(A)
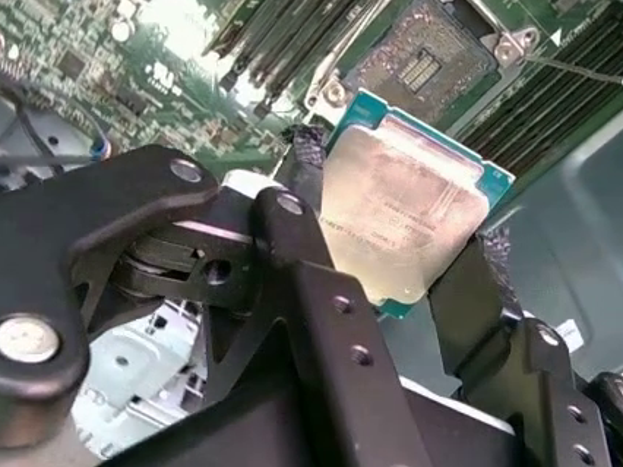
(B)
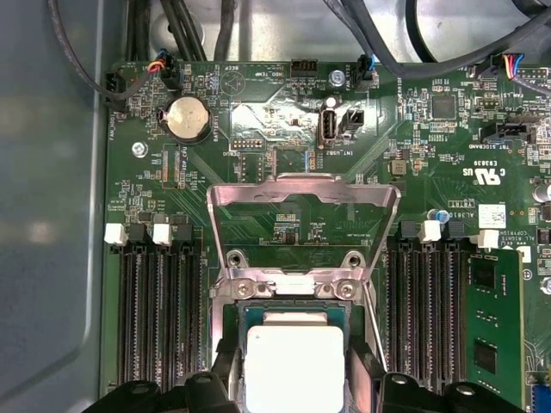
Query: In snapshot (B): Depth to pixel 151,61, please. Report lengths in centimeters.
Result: Close to 16.5 cm.
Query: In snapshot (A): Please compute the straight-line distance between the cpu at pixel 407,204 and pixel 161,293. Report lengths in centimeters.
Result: Roughly 6.6 cm.
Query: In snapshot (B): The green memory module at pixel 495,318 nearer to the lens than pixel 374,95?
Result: yep
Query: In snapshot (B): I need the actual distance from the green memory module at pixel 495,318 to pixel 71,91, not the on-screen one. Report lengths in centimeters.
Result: ~19.6 cm
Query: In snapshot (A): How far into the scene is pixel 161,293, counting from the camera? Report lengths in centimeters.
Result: Close to 10.3 cm.
